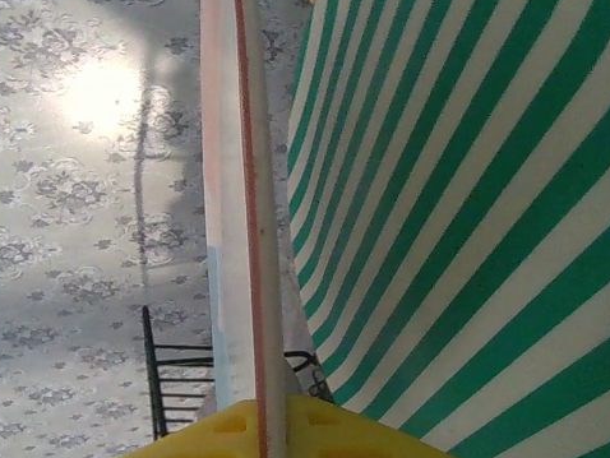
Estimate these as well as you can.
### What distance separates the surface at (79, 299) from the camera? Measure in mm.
~454 mm.

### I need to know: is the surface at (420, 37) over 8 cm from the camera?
Yes.

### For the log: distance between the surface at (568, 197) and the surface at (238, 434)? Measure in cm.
~10.2 cm.

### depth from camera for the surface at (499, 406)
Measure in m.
~0.163 m.

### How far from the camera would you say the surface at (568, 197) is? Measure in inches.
~5.1 in.

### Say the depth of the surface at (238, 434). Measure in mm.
~75 mm.

